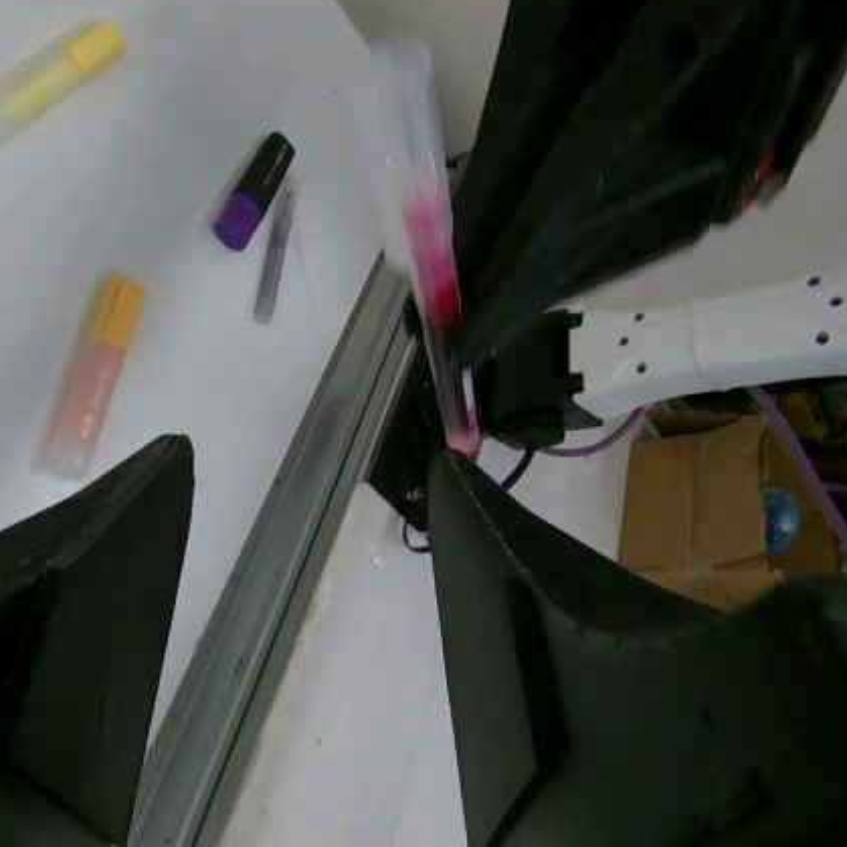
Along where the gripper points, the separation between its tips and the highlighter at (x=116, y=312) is 22cm.
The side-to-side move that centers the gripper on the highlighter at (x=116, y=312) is 12cm to the left.
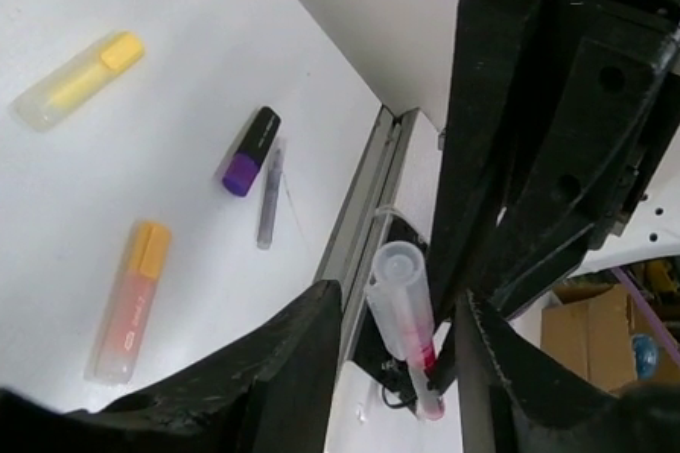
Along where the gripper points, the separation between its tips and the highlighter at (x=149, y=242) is 18cm.
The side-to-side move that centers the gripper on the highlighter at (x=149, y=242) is 19cm to the left.
